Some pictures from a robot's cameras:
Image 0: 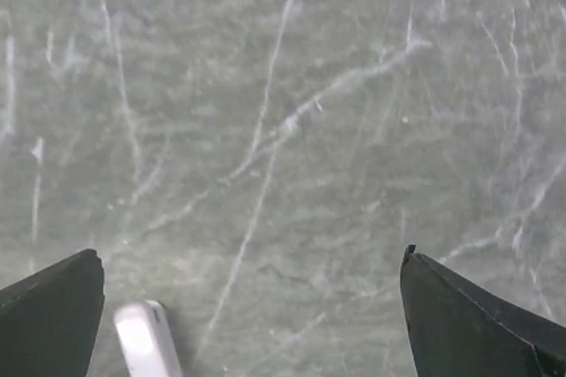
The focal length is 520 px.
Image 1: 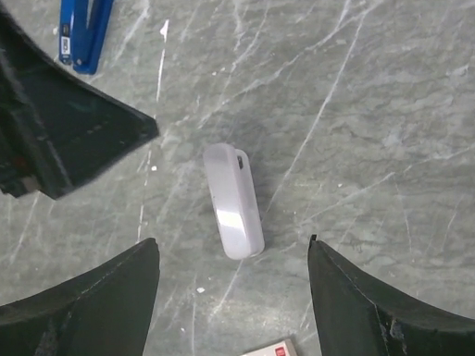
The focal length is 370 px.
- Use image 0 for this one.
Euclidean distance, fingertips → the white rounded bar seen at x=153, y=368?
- 10.7 inches.
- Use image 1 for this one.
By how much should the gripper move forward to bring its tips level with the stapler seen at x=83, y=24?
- 13.7 inches.
